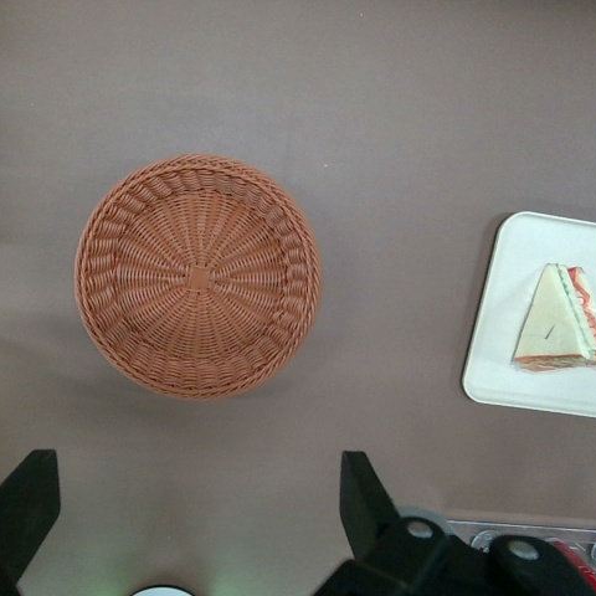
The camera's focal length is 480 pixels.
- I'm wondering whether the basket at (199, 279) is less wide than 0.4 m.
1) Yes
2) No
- 1)
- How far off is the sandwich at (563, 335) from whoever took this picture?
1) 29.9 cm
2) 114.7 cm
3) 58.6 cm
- 3)
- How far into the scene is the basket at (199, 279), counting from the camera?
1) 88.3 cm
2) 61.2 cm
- 2)
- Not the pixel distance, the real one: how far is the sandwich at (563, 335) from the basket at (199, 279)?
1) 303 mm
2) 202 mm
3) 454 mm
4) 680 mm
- 3)
